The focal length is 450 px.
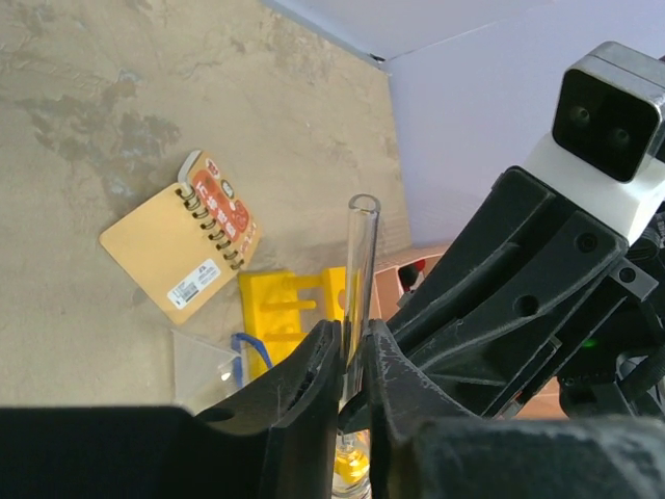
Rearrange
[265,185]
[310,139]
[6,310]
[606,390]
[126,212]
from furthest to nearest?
[310,139] → [265,185] → [126,212] → [6,310] → [606,390]

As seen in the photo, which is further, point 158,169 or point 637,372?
point 158,169

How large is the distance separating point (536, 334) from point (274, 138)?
448 mm

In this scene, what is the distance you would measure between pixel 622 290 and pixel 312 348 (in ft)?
0.440

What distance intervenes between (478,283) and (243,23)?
48.6 centimetres

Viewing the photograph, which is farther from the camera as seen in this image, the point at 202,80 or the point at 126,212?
the point at 202,80

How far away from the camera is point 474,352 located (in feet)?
0.579

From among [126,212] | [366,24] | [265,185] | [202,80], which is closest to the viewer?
[126,212]

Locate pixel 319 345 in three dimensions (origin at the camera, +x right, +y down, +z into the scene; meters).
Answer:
(-0.003, 0.024, 0.114)

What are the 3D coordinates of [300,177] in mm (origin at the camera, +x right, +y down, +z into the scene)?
(-40, -94, 592)

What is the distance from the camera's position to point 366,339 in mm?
121

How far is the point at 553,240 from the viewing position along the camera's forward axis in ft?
0.541

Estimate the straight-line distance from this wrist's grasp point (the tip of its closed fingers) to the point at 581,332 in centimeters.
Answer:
10.7

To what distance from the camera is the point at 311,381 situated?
92 millimetres

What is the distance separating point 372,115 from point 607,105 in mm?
653

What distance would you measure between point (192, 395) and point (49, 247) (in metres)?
0.174

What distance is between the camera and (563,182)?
180 mm

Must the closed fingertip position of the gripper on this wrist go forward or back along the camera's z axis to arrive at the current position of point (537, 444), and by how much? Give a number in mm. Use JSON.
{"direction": "back", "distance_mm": 118}

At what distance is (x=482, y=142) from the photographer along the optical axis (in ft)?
2.577

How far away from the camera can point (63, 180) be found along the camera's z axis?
13.88 inches

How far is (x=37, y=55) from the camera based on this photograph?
1.146ft

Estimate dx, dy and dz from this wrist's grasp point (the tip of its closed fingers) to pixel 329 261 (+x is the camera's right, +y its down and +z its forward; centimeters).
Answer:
(-0.9, -1.0, 47.9)

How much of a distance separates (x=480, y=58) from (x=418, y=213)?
30.1 cm

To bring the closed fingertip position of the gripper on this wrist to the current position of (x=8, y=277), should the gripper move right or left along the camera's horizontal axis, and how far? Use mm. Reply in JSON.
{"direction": "left", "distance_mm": 221}

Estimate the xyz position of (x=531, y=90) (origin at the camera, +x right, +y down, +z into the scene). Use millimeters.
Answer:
(340, -271, 732)

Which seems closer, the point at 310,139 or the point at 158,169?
the point at 158,169

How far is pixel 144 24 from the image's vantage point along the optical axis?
0.426m
